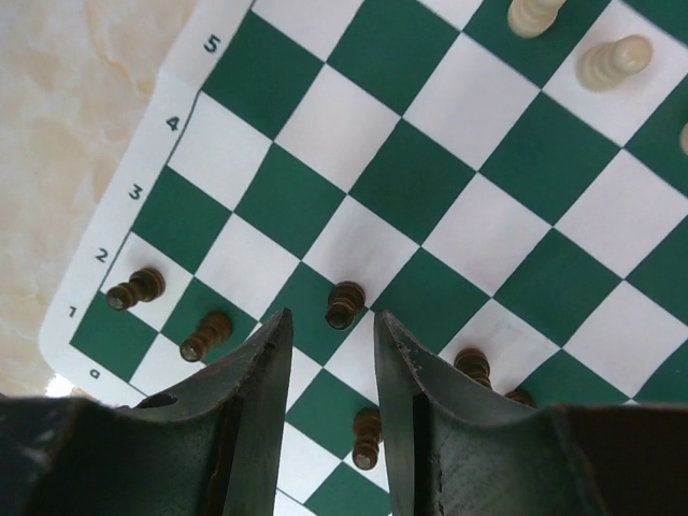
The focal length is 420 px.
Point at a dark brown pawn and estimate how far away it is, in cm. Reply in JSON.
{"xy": [144, 287], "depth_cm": 18.9}
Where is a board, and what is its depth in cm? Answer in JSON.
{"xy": [421, 155], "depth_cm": 16.8}
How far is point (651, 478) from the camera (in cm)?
3.1
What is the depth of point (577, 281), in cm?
17.0
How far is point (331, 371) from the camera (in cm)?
19.8
